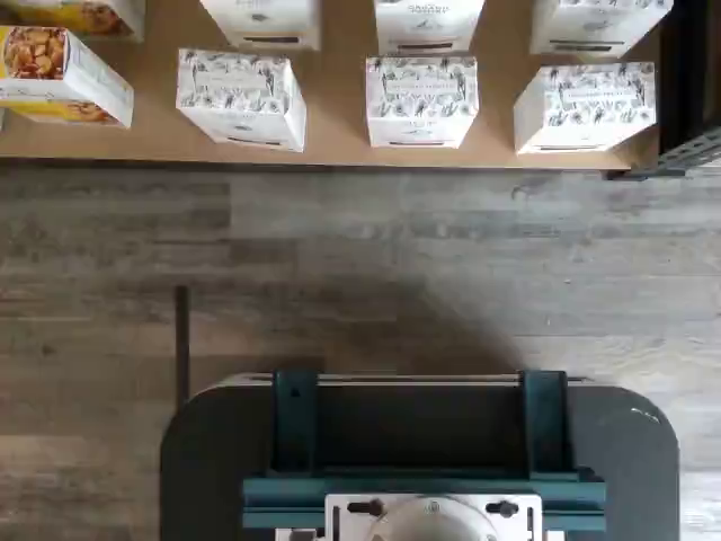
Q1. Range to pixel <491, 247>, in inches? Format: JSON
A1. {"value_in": 39.0}

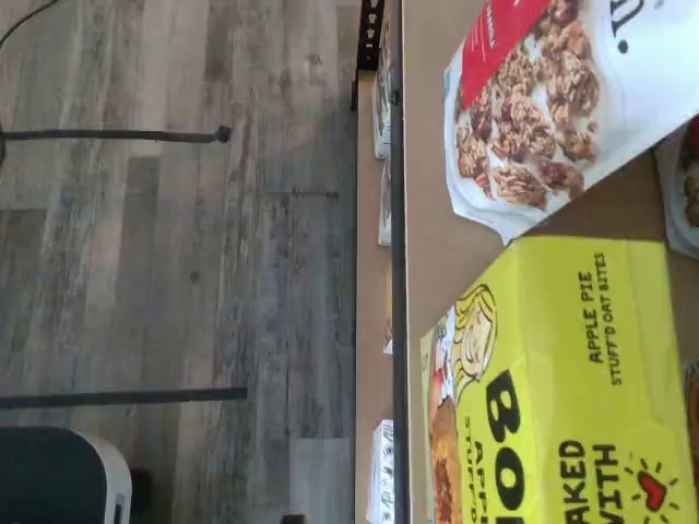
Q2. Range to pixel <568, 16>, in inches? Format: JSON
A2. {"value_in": 10.2}

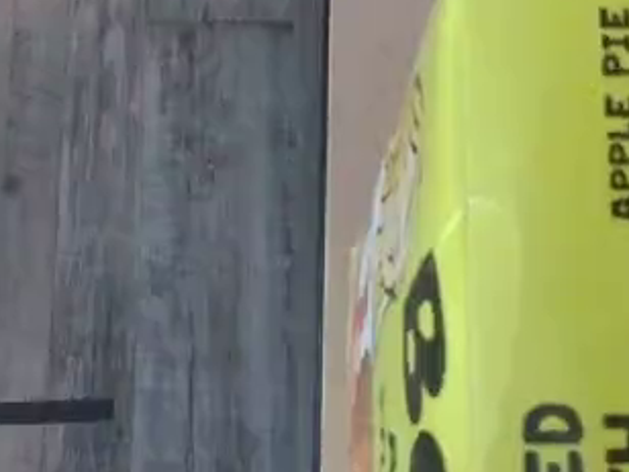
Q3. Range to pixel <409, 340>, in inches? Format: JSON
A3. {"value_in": 6.7}

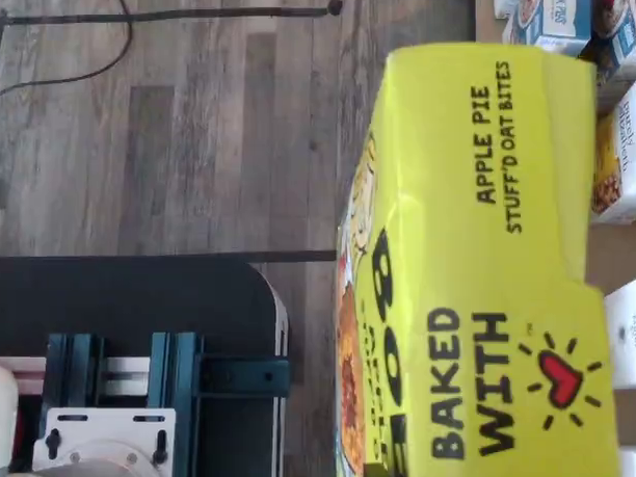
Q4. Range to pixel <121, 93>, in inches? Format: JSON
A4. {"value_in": 45.6}

